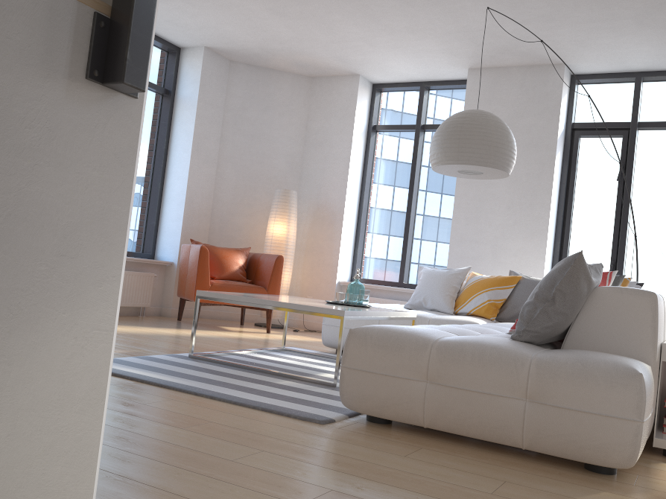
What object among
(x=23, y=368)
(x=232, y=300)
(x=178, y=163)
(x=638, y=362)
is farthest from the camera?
(x=178, y=163)

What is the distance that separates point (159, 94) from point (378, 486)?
630 centimetres

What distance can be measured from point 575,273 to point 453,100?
201 inches

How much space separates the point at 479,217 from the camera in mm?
6798

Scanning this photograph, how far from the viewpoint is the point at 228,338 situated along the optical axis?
5.74 meters

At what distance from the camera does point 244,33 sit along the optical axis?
22.3ft

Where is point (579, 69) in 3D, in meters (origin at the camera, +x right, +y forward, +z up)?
(2.50, 6.64, 1.82)

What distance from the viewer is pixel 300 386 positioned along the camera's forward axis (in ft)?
11.9

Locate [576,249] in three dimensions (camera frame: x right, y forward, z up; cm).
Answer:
(250, 675, 0)

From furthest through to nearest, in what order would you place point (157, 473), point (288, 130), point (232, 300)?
point (288, 130), point (232, 300), point (157, 473)

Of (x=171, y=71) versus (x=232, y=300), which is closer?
(x=232, y=300)

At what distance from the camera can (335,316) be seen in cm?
376

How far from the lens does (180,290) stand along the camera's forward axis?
6.70 meters

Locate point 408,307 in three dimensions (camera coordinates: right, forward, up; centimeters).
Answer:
(67, 582, -51)

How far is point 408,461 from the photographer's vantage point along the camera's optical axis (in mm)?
2350

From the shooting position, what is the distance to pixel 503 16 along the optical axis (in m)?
5.61

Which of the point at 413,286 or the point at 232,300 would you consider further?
the point at 413,286

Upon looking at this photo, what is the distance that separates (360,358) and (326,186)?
197 inches

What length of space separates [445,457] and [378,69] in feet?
18.6

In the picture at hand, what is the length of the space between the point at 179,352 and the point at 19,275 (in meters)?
3.55

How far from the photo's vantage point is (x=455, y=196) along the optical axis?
273 inches

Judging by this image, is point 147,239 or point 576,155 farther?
point 147,239

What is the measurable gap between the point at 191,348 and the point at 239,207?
3657mm
